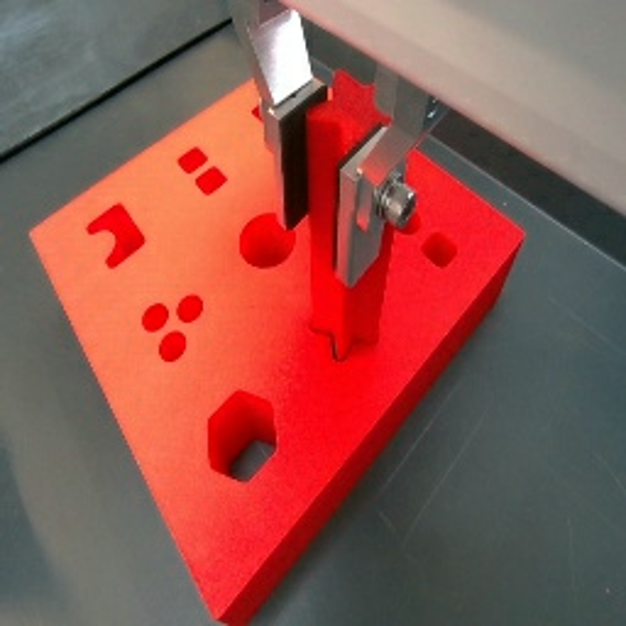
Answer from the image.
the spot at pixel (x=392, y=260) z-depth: 22.4 cm
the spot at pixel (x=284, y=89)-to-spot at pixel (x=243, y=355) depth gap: 7.1 cm
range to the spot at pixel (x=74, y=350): 26.7 cm
